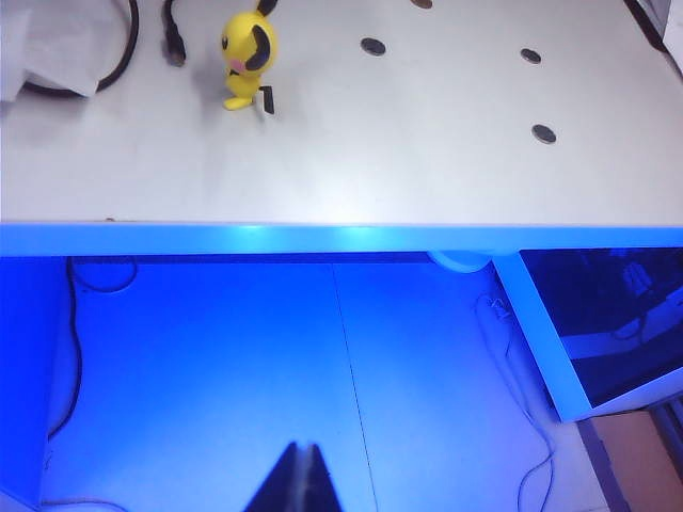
What is the remaining forward travel for the fingers to reach the doll in centimeters? Tell me briefly. Still 20.8 centimeters.
In this wrist-cam shot, is the doll on the left or the right side of the fingers? Tell me briefly. Hmm, left.
